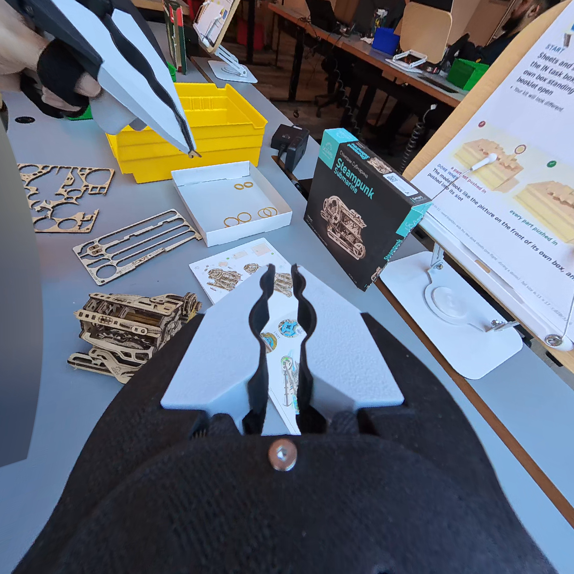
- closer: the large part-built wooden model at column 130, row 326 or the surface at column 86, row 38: the surface at column 86, row 38
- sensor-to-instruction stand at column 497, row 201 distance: 275 mm
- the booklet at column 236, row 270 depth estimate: 387 mm
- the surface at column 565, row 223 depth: 236 mm
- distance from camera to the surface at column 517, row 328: 483 mm
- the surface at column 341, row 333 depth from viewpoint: 86 mm
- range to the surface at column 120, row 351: 243 mm
